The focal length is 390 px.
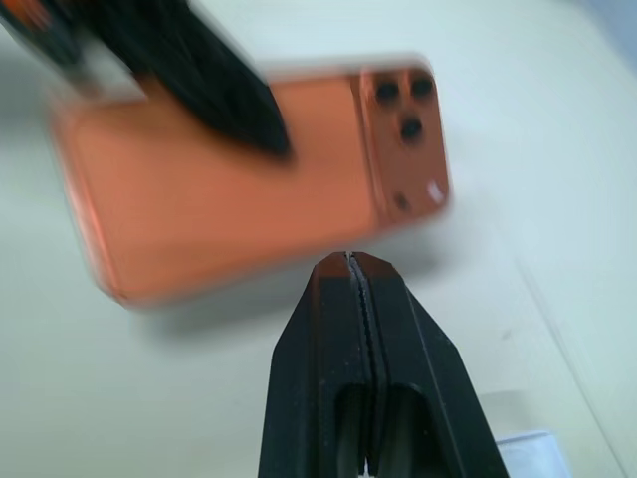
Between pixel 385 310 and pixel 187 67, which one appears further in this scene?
pixel 187 67

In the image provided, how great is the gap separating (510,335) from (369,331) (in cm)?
22.7

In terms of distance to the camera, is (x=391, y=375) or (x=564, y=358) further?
(x=564, y=358)

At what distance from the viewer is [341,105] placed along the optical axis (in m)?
0.170

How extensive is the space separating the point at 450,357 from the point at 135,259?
12.0cm

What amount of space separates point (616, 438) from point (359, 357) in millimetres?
269

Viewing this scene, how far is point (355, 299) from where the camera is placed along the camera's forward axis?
2.82 inches

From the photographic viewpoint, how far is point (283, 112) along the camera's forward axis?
0.537 ft

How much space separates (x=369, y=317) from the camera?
0.068 m

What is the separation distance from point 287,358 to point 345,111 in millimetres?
132

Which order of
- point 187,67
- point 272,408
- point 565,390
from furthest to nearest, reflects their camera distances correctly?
point 565,390, point 187,67, point 272,408

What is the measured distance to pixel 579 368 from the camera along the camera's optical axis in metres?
0.257

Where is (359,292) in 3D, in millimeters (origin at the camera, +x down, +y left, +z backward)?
(10, -9, -74)

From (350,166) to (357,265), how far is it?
101 mm

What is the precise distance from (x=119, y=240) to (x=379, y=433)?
0.119 meters

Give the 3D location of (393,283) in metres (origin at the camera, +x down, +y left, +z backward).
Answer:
(0.009, -0.015, -0.075)

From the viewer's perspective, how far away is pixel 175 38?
133 millimetres

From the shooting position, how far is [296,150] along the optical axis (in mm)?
167

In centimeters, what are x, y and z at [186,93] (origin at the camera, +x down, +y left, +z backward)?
(-5.0, 4.4, -13.5)

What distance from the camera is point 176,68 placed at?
0.133 m

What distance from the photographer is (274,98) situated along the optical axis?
163 mm

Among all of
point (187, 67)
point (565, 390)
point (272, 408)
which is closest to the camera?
point (272, 408)

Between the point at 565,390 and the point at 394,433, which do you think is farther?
the point at 565,390
